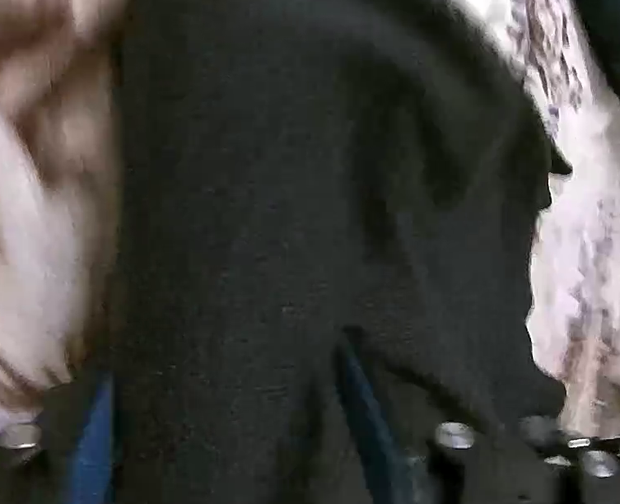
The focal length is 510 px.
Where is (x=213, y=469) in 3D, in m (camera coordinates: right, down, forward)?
(-0.026, 0.064, 0.137)

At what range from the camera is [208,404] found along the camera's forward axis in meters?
0.136

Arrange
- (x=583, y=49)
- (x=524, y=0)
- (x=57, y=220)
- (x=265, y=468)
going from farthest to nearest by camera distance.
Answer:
(x=583, y=49) → (x=524, y=0) → (x=265, y=468) → (x=57, y=220)

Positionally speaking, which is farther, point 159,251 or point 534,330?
point 534,330

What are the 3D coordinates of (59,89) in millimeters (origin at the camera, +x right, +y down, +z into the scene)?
(-67, -43, 119)

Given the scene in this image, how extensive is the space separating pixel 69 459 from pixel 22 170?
0.080 meters

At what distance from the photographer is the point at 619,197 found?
0.638 meters

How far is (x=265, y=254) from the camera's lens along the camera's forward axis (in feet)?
0.498

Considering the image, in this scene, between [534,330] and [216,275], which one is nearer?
[216,275]

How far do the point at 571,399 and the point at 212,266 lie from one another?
0.538m

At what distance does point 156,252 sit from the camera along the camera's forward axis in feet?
0.430

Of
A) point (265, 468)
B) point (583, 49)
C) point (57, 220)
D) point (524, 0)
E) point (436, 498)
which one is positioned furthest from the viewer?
point (583, 49)

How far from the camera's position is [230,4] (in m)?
0.143

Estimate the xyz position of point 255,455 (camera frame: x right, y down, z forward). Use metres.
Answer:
(-0.015, 0.063, 0.148)

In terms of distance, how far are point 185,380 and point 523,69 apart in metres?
0.351

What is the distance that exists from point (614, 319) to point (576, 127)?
36.9 cm

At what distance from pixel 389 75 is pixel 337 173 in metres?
0.049

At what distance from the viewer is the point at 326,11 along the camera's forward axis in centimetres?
16.8

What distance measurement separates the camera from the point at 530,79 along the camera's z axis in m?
0.367

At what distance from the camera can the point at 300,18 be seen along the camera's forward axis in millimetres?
160

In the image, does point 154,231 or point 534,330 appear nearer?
point 154,231

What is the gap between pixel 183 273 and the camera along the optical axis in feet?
0.441

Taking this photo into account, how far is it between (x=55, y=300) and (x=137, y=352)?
0.027 meters
